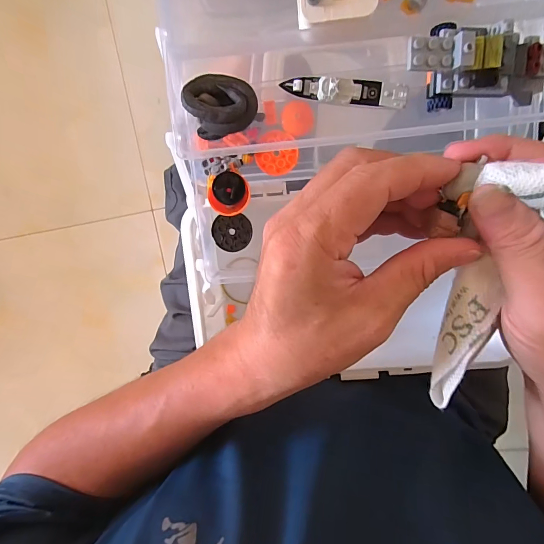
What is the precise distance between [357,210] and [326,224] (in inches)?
0.61

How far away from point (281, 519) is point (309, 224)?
0.151 meters

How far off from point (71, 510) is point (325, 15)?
34.1 centimetres

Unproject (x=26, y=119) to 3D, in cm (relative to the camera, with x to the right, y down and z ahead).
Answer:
(-57.5, -35.8, 82.0)

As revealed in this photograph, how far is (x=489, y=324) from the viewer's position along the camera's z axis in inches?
7.34

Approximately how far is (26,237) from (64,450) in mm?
849

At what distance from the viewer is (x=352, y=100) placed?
0.213 metres

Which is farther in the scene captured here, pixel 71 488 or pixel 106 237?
pixel 106 237

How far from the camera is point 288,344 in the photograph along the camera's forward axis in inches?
6.92

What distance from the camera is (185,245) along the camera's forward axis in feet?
0.920

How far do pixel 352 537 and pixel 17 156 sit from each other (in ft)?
3.373

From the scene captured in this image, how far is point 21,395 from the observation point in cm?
98.1

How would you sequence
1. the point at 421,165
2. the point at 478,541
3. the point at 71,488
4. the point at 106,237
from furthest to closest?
the point at 106,237
the point at 71,488
the point at 478,541
the point at 421,165

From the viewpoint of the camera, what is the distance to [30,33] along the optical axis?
77.3cm

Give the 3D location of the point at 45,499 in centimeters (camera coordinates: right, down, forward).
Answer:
(-15.1, 15.1, 23.3)

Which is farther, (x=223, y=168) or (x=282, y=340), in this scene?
(x=223, y=168)

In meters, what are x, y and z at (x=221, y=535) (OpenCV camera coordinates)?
(-0.025, 0.132, 0.175)

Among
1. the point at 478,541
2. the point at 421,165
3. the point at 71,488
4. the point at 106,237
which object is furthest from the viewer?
the point at 106,237

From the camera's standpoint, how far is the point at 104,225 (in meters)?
0.859

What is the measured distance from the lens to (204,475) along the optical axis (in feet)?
0.723

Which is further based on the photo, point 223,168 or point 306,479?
point 223,168

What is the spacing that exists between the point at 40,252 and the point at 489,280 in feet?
3.307

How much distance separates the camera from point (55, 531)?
0.217m
